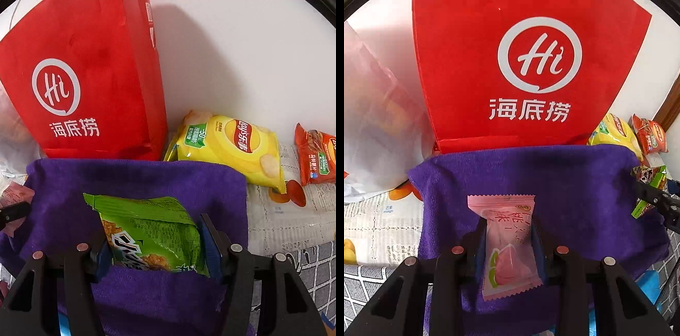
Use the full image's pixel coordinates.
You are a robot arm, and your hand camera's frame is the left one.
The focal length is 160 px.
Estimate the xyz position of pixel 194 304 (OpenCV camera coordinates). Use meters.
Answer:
(0.028, 0.133, 0.112)

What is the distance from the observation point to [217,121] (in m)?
0.236

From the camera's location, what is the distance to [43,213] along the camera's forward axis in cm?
19.2

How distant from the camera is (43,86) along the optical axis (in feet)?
0.442

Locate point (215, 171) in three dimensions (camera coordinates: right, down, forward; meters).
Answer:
(0.058, 0.004, 0.190)

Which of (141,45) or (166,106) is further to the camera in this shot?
(166,106)

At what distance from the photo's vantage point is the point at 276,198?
198 millimetres

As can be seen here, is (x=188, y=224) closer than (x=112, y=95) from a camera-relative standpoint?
Yes

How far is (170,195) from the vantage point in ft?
0.662

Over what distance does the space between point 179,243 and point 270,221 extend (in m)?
0.165

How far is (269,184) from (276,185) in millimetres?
12

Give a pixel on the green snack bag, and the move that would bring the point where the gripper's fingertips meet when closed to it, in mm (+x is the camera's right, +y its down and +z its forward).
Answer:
(151, 232), offset (-3, -8, -46)

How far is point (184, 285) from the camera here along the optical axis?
0.423 ft

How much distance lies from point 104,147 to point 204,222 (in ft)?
0.545

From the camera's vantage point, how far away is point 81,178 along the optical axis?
223 mm

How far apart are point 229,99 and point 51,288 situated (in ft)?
1.033

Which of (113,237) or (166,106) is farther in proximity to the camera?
(166,106)

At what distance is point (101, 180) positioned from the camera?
0.223m
